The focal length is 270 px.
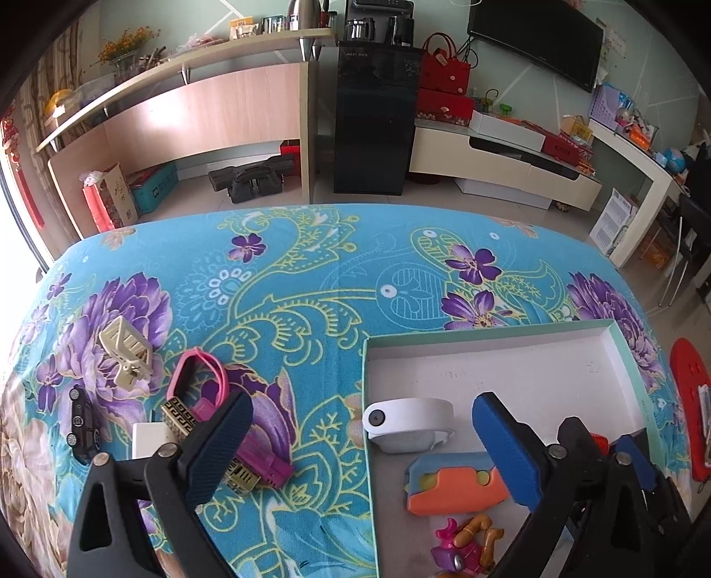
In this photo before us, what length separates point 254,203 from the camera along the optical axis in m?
1.03

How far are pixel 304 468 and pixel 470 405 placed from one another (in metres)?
0.13

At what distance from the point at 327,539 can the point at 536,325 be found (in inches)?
8.94

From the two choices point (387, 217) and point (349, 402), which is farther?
point (387, 217)

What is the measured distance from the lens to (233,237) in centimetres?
27.4

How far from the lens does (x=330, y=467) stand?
159 millimetres

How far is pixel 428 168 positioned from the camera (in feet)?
3.57

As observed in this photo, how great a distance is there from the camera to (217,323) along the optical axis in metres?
0.21

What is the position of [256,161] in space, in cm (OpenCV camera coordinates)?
(-57.3, -83.9, 125.4)

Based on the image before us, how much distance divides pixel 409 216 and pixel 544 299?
0.612 feet

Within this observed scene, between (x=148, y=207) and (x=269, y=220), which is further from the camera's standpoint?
(x=148, y=207)

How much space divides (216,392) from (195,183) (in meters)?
1.53

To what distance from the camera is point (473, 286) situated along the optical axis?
256 mm

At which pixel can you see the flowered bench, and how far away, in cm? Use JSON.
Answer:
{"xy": [289, 276], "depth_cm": 24.8}

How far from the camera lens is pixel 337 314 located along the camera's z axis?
9.02 inches

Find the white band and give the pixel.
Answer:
(407,420)

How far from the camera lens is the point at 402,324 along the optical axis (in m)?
0.23

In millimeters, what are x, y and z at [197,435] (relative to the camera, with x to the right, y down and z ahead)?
(-54, 40, 72)

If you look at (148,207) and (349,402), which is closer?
(349,402)
